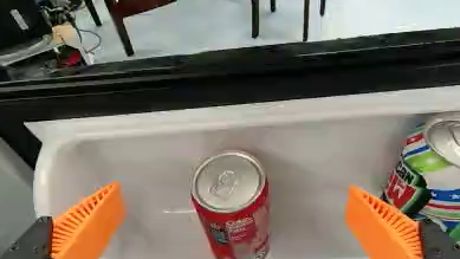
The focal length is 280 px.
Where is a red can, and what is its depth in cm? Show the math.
Position in the image: (234, 209)
Edge pixels: (194, 208), (269, 208)
Apparent size = 269 - 194 = 75 px
Actual size ~ 5.3 cm
Distance from the camera = focal length * actual size / apparent size = 280 * 5.3 / 75 = 19.8 cm
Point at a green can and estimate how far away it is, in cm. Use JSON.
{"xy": [451, 172], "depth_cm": 17.4}
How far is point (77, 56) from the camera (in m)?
1.419
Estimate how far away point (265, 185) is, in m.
0.199
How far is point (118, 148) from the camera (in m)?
0.223
